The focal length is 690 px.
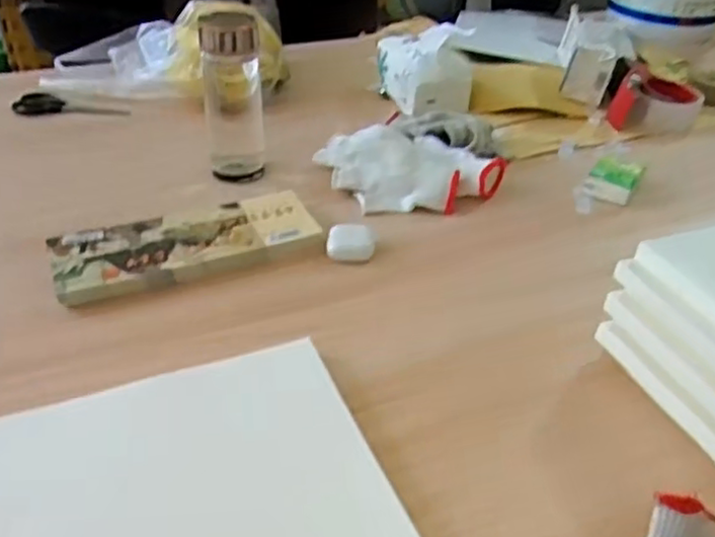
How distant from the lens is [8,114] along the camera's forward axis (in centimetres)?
93.3

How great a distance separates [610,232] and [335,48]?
0.632 m

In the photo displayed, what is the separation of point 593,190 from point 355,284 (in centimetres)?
32.5

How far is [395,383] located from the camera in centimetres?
57.4

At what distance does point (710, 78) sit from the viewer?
3.384 feet

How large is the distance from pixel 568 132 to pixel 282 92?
432mm

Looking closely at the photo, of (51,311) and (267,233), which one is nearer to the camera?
(51,311)

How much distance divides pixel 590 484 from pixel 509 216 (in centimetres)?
36.2

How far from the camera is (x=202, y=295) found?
0.666 metres

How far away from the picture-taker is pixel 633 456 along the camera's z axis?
0.513 m

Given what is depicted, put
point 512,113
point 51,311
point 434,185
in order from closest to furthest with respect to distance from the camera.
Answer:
point 51,311 → point 434,185 → point 512,113

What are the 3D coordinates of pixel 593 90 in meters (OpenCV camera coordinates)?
(0.344, -0.258, 0.999)

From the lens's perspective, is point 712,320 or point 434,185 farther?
point 434,185

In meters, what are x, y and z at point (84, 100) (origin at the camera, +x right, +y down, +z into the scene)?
(-0.396, -0.243, 0.998)

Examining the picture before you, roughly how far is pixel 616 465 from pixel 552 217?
34.8 centimetres

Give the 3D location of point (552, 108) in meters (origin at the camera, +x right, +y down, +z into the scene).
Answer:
(0.283, -0.232, 0.998)

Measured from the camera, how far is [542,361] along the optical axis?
0.593 metres

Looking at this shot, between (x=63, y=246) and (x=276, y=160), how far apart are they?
292 mm

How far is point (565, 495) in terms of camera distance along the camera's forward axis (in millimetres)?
486

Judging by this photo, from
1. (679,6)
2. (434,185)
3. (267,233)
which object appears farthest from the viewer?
(679,6)

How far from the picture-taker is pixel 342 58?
1156mm

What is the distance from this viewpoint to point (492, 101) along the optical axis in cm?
100.1

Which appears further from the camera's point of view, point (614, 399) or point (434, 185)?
point (434, 185)
